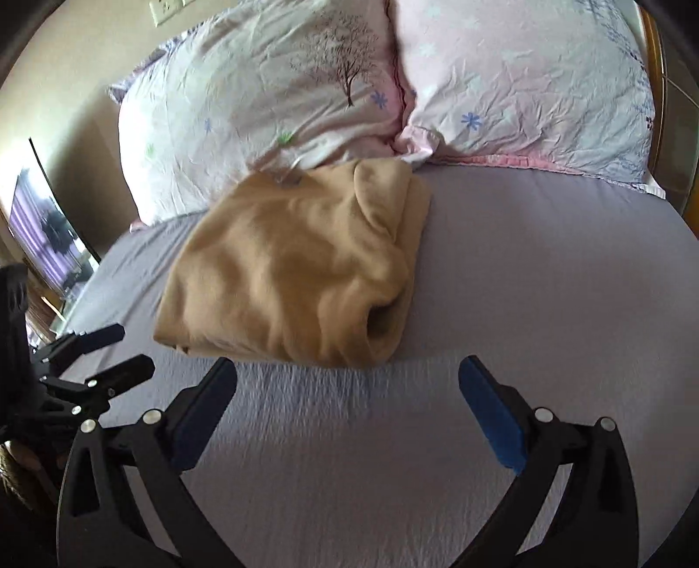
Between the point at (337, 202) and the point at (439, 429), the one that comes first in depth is the point at (439, 429).
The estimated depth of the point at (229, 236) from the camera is 0.200 metres.
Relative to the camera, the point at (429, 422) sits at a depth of 0.132 metres.
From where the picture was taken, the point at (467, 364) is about 0.104 metres away.
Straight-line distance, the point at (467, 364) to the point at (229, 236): 0.191 metres.
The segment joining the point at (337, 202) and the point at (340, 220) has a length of 0.032 metres.
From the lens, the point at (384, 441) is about 0.130 metres away.
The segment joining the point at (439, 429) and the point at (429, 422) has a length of 0.007 metres.
